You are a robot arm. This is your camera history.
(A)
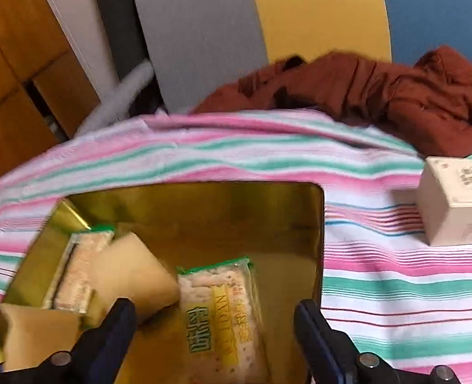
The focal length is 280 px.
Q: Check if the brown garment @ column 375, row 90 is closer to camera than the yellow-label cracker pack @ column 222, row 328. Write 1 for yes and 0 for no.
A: 0
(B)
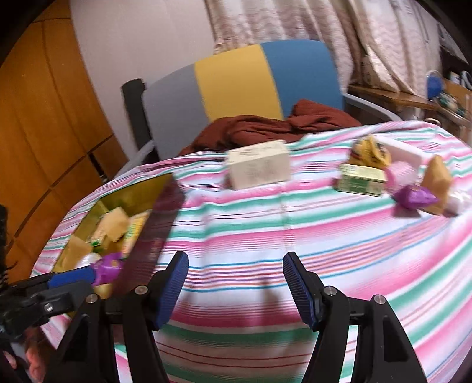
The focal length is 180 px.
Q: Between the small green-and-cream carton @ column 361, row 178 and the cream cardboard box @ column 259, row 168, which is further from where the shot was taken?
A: cream cardboard box
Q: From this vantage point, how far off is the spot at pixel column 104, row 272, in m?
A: 0.198
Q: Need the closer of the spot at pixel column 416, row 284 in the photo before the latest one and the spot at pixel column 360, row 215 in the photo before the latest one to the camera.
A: spot at pixel column 416, row 284 in the photo before the latest one
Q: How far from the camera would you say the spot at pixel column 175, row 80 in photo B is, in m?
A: 0.799
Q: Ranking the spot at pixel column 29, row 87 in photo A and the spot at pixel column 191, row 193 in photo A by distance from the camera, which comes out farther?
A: spot at pixel column 29, row 87 in photo A
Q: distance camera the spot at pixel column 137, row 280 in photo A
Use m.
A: 0.191
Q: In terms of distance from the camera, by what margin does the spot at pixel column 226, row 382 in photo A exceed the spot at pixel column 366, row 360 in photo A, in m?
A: 0.069
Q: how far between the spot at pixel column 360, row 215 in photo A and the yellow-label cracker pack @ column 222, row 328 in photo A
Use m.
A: 0.148
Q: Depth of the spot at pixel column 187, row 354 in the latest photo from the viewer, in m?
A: 0.126
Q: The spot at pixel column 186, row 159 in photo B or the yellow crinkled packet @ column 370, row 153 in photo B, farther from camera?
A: spot at pixel column 186, row 159 in photo B
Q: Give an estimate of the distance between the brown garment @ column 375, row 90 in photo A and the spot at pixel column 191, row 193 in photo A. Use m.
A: 0.228
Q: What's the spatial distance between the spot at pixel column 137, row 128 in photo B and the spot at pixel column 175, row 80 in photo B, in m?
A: 0.428
